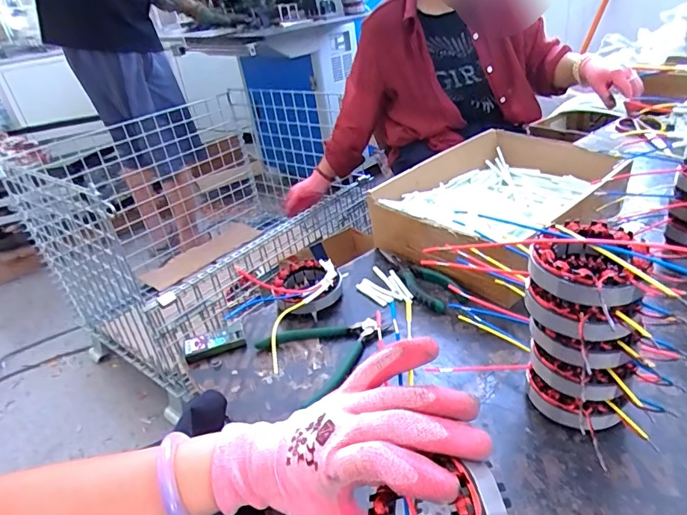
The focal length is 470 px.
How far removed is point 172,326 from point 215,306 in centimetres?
10.5

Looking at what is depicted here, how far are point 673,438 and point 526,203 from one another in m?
0.415

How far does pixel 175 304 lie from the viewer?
41.61 inches

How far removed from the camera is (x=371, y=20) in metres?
1.082

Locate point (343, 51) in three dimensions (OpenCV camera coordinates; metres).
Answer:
(0.002, -0.839, 1.923)

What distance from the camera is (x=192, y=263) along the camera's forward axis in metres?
1.792

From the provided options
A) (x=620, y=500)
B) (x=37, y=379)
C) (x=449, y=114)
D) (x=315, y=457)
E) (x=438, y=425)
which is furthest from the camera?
(x=37, y=379)

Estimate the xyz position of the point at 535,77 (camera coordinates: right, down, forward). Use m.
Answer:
(0.470, -0.439, 1.115)

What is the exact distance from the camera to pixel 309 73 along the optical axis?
1830 millimetres

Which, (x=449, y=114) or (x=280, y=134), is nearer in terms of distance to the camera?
(x=449, y=114)

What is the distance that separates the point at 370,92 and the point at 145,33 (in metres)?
0.927

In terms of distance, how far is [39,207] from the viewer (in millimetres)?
1284

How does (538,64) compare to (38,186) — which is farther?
(38,186)

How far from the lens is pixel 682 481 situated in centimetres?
34.5

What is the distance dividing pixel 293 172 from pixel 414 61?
0.743m

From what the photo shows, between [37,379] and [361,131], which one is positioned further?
[37,379]

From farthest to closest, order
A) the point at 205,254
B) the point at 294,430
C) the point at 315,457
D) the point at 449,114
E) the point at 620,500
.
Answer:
the point at 205,254 → the point at 449,114 → the point at 620,500 → the point at 294,430 → the point at 315,457

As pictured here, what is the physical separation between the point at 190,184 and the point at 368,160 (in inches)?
26.29

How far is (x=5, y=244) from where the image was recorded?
1943mm

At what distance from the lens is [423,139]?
1104mm

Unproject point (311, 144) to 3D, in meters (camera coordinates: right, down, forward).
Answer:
(-0.098, -0.360, 1.509)

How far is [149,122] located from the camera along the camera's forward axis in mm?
1479

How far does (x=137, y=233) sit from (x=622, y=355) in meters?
1.581
